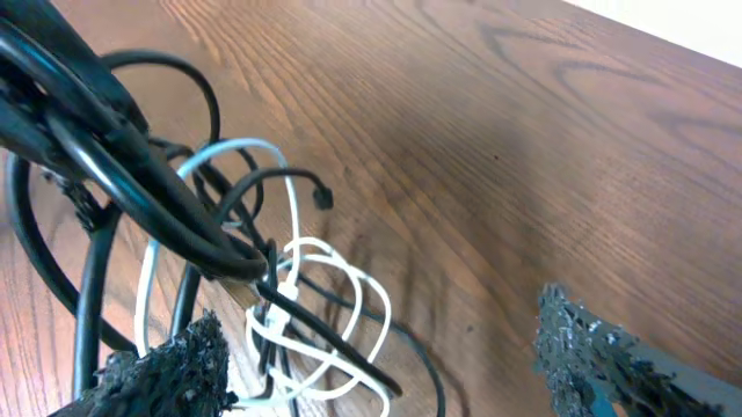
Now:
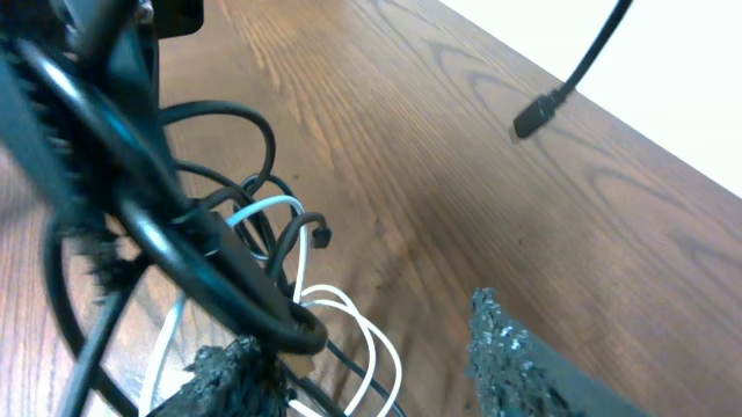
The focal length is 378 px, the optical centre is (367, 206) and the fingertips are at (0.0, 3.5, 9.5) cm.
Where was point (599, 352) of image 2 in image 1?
[593, 246]
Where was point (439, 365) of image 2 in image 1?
[429, 294]
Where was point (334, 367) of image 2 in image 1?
[323, 309]
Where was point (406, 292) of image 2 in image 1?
[389, 234]
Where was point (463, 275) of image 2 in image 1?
[443, 203]
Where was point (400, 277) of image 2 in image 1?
[380, 220]
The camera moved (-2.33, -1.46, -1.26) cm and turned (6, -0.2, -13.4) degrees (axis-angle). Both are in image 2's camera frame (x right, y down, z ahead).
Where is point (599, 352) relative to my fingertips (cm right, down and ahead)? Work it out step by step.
Match in image 1: (593, 246)
Lens distortion: small, but the parallax is too slight for a reliable depth
Estimated depth ≈ 28.3 cm
Right of the camera ≈ 17.6 cm
Down from the camera ≈ 11.1 cm
From the fingertips = (right, down, depth) − fingertips = (17.6, 11.1, 28.3) − (0.0, 3.5, 9.5) = (17.6, 7.6, 18.8) cm
Is that point where the fingertips would close? no
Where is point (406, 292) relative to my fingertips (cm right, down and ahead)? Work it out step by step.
Match in image 1: (389, 234)
Lens distortion: small
Corrected for the turn = (389, 234) rotated by (-6, 0.2, 13.4) degrees = (379, 278)
Parallax in x = 379 − 406 = -27 px
Pixels from centre = 379 − 367 = 12 px
Depth = (focal length × move right − pixels from centre × move ahead) / parallax = (378 × (-2.33) − 12 × (-1.26)) / (-27) = (-880.74 − (-15.12)) / (-27) = -865.62 / (-27) = 32.1 cm
Right of the camera = (x − centre x) × depth / focal length = (406 − 367) × 32.1 / 378 = 3.3 cm
Down from the camera = (y − centre y) × depth / focal length = (292 − 206) × 32.1 / 378 = 7.3 cm
From the fingertips = (right, down, depth) − fingertips = (3.3, 7.3, 32.1) − (0.0, 3.5, 9.5) = (3.3, 3.8, 22.6) cm
Is that point where the fingertips would close? no
